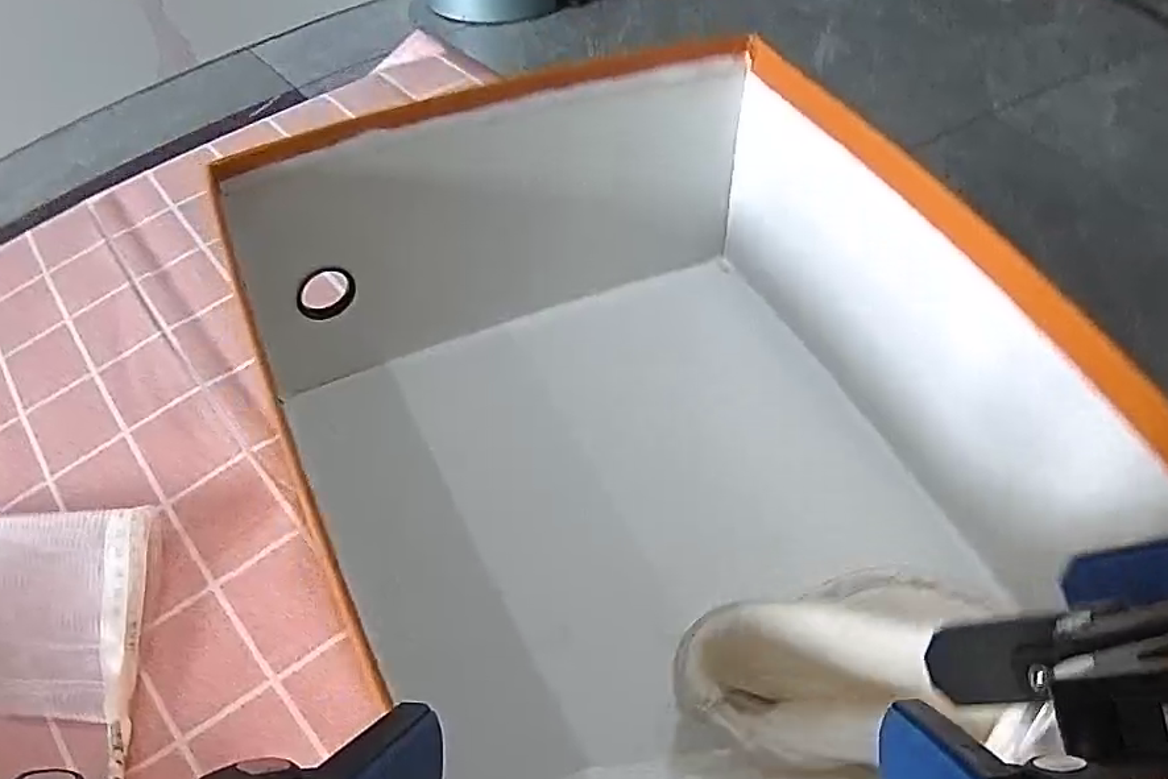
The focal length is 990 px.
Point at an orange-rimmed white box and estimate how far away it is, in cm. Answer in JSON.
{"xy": [622, 346], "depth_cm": 39.9}
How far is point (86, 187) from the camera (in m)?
1.153
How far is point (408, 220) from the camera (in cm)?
33.5
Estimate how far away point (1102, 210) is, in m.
1.230
